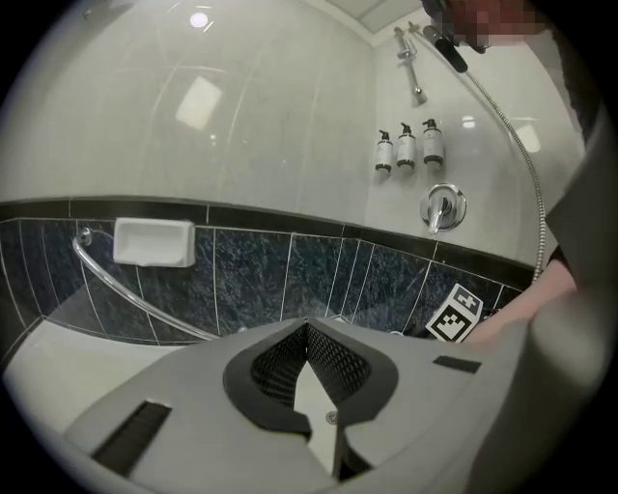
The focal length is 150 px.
What depth would a depth sensor at the camera report for pixel 424,207, in centimetres?
39.3 centimeters
So which is further, pixel 426,171 or pixel 408,343?
pixel 426,171
Please report the distance between the lens and pixel 199,241. [centimetres]
34.1 centimeters
How far are pixel 424,207 and pixel 297,267 from each other, in centimetres?
47.9 centimeters
Compute the depth of pixel 380,122 in camera coordinates. [centimetres]
51.6 centimeters
Distance, pixel 408,343 to pixel 281,373, in centimetres?
7.6 centimeters
Tell me the distance between the camera and pixel 281,373. [centimetres]
7.1 centimeters
Camera distance of pixel 297,267, in centimetres?
51.4 centimeters
